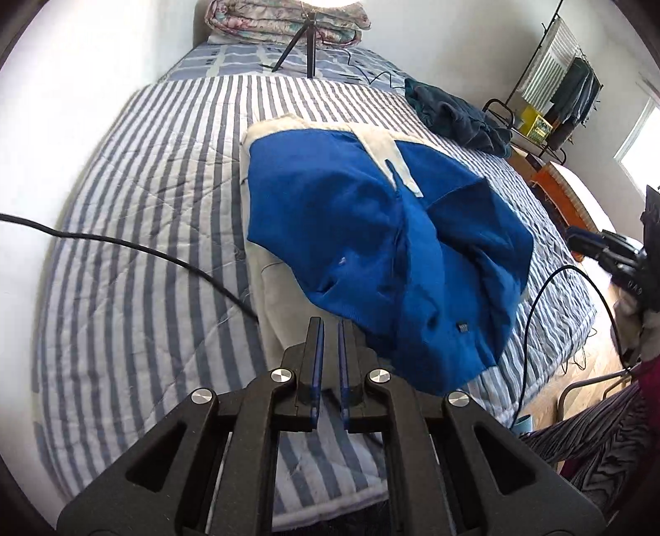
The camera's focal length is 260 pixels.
The z-distance from the camera to point (502, 252) is 207 millimeters.
The Euclidean distance from point (308, 191) to point (463, 171) measures 188 millimeters.
Measured from the camera, point (365, 108) is 497 millimeters away.
The range from the camera to point (268, 228) is 177 millimeters.
The z-distance from the camera to point (336, 284) is 157 millimeters.
